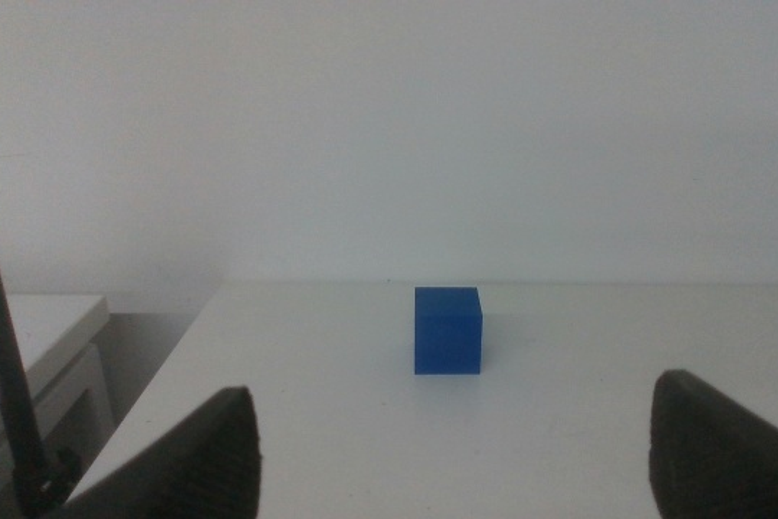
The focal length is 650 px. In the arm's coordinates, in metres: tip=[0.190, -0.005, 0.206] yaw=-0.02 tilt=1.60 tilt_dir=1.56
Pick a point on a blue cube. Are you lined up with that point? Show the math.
Blue cube: at (450, 330)
Spot straight below the gripper: below the image
Gap right in the image ≈ 0.004 m
Gap up in the image ≈ 0.329 m
Image right, in the arm's axes = (cos(yaw), sin(yaw)) = (cos(-0.02), sin(-0.02)) = (1.000, -0.020)
Image up, in the arm's axes = (-sin(yaw), cos(yaw)) = (0.020, 1.000)
Move = gap right * image right + gap up * image up = 0.004 * (1.000, -0.020) + 0.329 * (0.020, 1.000) = (0.011, 0.329) m
New position = tip + move = (0.190, -0.005) + (0.011, 0.329) = (0.201, 0.324) m
Distance to move = sqrt(0.011^2 + 0.329^2) = 0.329 m
Lined up (within 0.02 m)? 0.329 >= 0.02, so no
